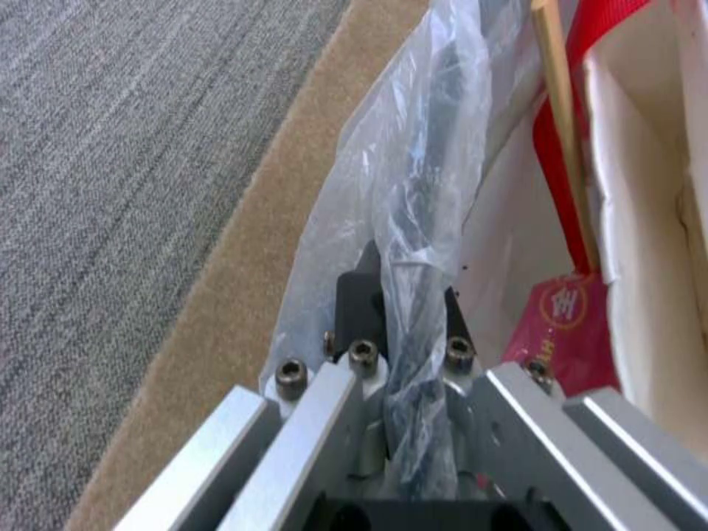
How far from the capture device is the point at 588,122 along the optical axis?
110 millimetres

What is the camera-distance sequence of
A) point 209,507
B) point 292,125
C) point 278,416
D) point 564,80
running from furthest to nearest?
point 292,125 → point 564,80 → point 278,416 → point 209,507

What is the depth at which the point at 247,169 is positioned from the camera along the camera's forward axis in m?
0.448

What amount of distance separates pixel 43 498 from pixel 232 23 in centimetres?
48.3

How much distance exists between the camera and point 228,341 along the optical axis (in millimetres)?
379

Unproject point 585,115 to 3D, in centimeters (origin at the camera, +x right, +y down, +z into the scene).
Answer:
(7.3, -3.6, 11.2)

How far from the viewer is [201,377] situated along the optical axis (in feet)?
1.193

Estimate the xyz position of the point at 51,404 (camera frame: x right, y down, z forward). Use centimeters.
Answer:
(-28.3, 9.5, 33.5)

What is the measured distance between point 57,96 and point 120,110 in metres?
0.074

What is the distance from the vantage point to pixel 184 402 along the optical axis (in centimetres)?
35.4

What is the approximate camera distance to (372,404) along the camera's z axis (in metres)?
0.094

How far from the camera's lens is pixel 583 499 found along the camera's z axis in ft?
0.196

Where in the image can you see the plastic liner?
(413,221)

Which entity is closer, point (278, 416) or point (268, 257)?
point (278, 416)

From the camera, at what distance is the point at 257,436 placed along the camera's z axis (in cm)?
7.8

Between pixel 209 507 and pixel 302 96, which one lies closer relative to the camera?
pixel 209 507

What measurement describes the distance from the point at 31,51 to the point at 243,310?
0.382 meters

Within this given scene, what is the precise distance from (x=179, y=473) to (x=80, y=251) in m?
0.414
